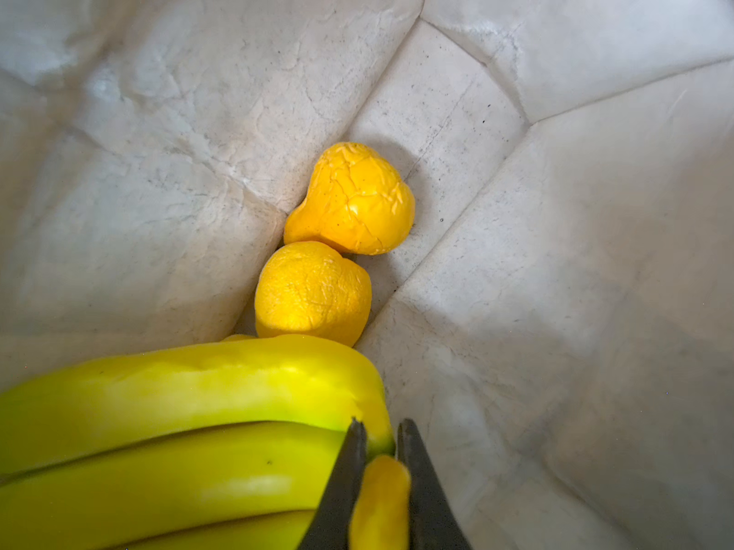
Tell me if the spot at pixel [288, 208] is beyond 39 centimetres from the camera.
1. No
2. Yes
1
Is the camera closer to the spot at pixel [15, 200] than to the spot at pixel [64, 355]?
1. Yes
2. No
1
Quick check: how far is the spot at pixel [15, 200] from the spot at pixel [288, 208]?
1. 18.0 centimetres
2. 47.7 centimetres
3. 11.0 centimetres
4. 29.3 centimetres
3
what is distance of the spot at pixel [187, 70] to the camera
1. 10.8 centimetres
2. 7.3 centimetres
1
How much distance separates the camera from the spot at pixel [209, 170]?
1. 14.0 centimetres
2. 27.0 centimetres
1
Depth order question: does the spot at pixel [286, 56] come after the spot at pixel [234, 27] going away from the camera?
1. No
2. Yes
2
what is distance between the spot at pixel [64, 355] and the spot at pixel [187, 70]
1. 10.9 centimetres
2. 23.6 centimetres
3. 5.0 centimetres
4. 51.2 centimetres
1
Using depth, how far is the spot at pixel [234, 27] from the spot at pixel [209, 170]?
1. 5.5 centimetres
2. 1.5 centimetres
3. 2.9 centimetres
1
